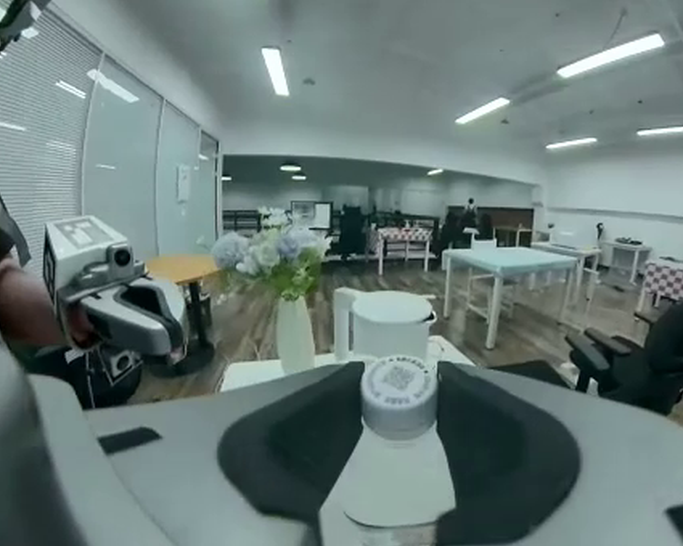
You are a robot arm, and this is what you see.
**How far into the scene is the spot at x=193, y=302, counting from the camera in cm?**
Approx. 206 cm.

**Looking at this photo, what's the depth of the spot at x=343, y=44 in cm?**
Approx. 277 cm.

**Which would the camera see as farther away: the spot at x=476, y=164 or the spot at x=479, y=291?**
The spot at x=476, y=164.

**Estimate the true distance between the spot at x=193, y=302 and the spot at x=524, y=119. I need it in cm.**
Approx. 655 cm.

